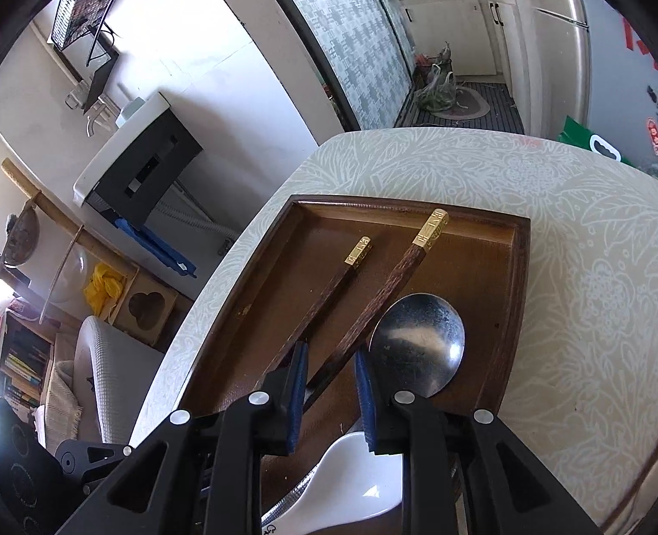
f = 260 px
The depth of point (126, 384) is 451mm.
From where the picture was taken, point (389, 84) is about 970mm away.
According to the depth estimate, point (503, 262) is 125mm from the camera.
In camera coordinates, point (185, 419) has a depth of 62mm.
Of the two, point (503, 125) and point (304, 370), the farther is point (503, 125).
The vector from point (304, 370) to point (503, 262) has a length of 121mm.
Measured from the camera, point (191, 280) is 1110mm away.
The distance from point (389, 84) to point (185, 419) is 1308mm.
